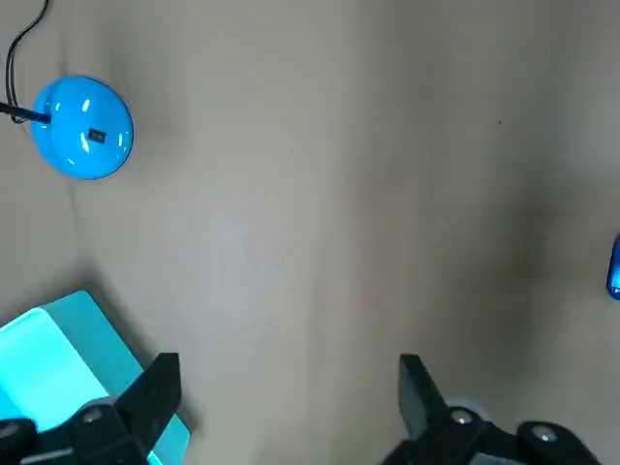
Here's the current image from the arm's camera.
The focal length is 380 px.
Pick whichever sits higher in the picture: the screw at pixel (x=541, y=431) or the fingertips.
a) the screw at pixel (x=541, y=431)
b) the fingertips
b

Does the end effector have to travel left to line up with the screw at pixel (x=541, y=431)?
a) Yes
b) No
b

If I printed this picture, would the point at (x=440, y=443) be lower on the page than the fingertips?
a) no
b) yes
b

